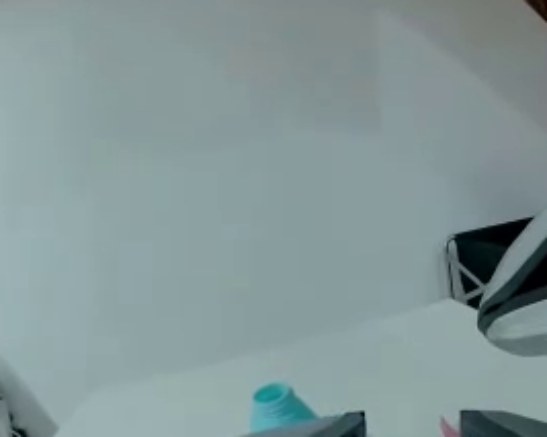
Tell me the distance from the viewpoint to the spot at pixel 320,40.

approximately 1.29 m

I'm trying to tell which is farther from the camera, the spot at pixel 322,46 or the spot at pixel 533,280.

the spot at pixel 322,46

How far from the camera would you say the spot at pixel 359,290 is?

approximately 1.28 m

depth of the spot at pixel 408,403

approximately 0.30 m

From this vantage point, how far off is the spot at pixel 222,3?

approximately 1.29 m

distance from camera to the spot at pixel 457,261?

approximately 1.19 m

